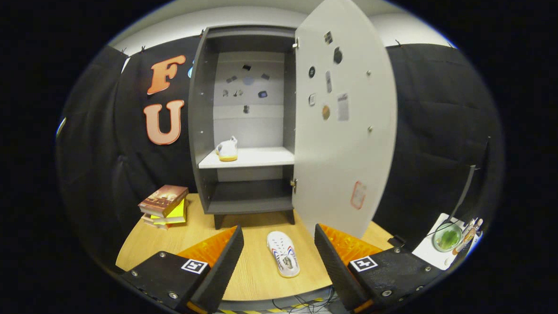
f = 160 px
**Question:** Give the pixel coordinates of the wooden table.
**Answer:** (257, 276)

**Question:** Could you estimate how far pixel (322, 140) is from the camera? A rough figure will do. Say it as you would aloud.
**Answer:** Thirteen inches.

**Question:** Tell me if the shoe cabinet at pixel (247, 124) is beyond 12 inches from the camera. True or false?
**Answer:** True.

